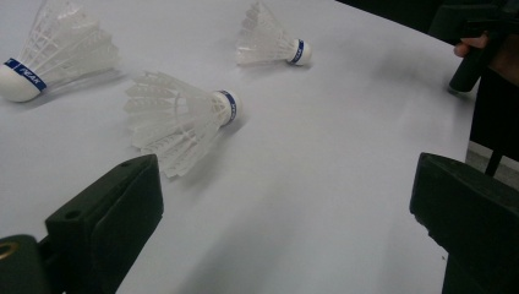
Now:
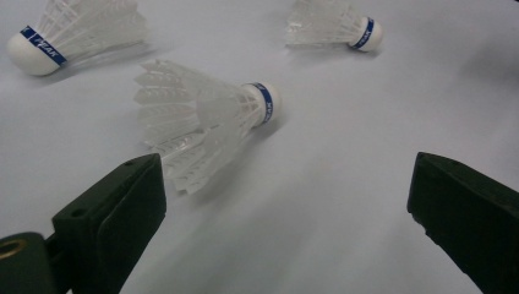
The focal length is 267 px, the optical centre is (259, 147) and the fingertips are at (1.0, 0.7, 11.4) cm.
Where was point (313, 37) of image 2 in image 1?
[259, 56]
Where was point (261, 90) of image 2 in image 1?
[226, 95]
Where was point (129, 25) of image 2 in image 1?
[104, 54]
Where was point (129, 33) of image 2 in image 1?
[103, 61]
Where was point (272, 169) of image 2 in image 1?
[242, 156]
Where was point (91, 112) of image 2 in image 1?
[77, 127]
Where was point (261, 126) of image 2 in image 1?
[228, 125]
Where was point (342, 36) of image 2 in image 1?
[281, 54]
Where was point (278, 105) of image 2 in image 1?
[240, 107]
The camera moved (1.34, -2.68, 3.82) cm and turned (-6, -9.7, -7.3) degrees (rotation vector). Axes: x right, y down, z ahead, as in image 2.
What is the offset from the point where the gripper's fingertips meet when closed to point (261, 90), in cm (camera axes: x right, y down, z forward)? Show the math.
In image 1: (226, 95)
Lens distortion: small
Corrected for the turn = (226, 95) rotated by (6, 9.7, 7.3) degrees = (280, 65)
Disparity in y = 65 − 90 = -25 px
Pixels from centre = 65 − 147 = -82 px
Depth = (focal length × move down − pixels from centre × move ahead) ÷ disparity = (267 × (-2.68) − (-82) × 3.82) ÷ (-25) = (-715.56 − (-313.24)) ÷ (-25) = -402.32 ÷ (-25) = 16.1 cm
Right of the camera = (x − centre x) × depth ÷ focal length = (261 − 259) × 16.1 ÷ 267 = 0.1 cm
Down from the camera = (y − centre y) × depth ÷ focal length = (90 − 147) × 16.1 ÷ 267 = -3.4 cm
Offset = (right, down, depth) − fingertips = (0.1, -3.4, 16.1) − (1.0, 0.7, 11.4) = (-0.9, -4.1, 4.7) cm
Would the fingertips close on that exact spot? no
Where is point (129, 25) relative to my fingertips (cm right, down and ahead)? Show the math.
In image 1: (104, 54)
Lens distortion: small
Corrected for the turn = (104, 54) rotated by (6, 9.7, 7.3) degrees = (168, 14)
Disparity in x = 168 − 129 = 39 px
Pixels from centre = 168 − 259 = -91 px
Depth = (focal length × move right − pixels from centre × move ahead) ÷ disparity = (267 × 1.34 − (-91) × 3.82) ÷ 39 = (357.78 − (-347.62)) ÷ 39 = 705.4 ÷ 39 = 18.1 cm
Right of the camera ≈ -9.0 cm
Down from the camera ≈ -8.4 cm
Offset = (right, down, depth) − fingertips = (-9.0, -8.4, 18.1) − (1.0, 0.7, 11.4) = (-10.0, -9.1, 6.7) cm
Would the fingertips close on that exact spot? no
